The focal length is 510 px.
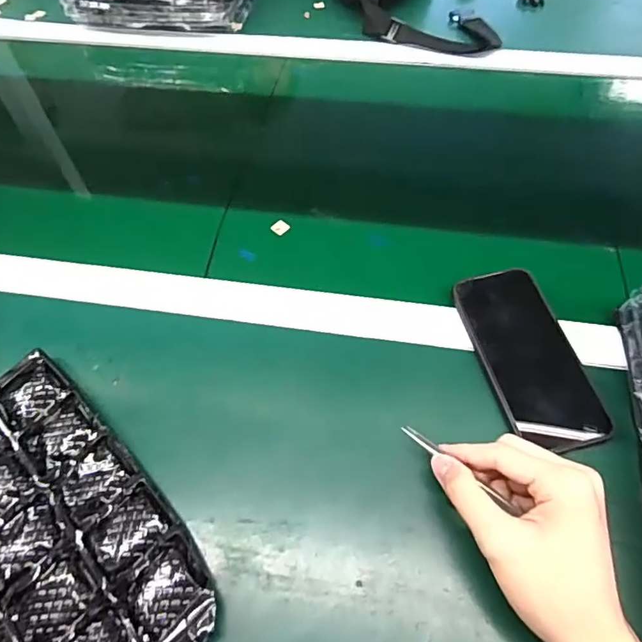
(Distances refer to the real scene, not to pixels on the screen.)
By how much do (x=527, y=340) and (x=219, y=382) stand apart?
0.266 meters

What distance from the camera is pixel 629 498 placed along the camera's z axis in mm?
402

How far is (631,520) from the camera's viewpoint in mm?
398

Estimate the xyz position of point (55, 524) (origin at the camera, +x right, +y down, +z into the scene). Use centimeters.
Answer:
(-19.2, 14.4, 39.8)

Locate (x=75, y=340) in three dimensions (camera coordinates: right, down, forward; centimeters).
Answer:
(-22.9, 1.5, 48.8)

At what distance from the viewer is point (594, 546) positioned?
31.9 centimetres

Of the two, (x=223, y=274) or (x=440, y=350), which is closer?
(x=440, y=350)

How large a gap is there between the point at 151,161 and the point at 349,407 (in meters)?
1.134

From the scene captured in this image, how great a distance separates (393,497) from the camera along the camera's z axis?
399mm

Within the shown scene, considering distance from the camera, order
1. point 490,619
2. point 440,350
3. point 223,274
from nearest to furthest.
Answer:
point 490,619 → point 440,350 → point 223,274

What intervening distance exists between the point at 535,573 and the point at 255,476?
19.9 centimetres

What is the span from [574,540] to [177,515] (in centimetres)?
26.6

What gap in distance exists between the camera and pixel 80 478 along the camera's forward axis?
0.412 metres

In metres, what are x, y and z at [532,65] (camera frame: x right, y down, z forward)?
(0.295, -0.357, 0.665)

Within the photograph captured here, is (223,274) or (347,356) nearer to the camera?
(347,356)

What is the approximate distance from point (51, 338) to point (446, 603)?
0.400 meters

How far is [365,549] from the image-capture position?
38.5 centimetres

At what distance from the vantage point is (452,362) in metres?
0.446

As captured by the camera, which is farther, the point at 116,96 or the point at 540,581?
the point at 116,96

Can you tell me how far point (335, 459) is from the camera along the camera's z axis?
41.2cm

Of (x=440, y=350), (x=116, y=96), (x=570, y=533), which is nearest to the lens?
(x=570, y=533)

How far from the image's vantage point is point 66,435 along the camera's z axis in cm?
42.8

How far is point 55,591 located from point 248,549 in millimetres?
131
